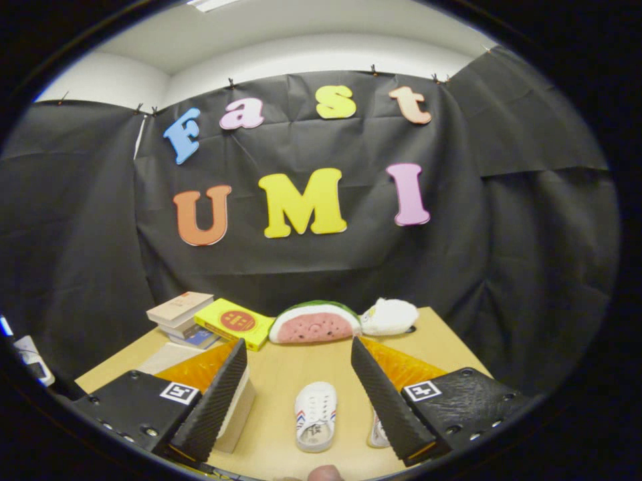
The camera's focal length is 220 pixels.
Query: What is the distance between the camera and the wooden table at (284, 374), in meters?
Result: About 0.454 meters.
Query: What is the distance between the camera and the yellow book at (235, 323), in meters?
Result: About 0.633 meters.
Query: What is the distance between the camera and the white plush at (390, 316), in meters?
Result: About 0.601 meters.
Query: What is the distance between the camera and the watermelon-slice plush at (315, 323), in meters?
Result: About 0.608 meters.
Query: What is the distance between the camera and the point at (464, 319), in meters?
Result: About 0.830 meters.
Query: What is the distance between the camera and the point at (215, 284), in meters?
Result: About 0.929 meters.
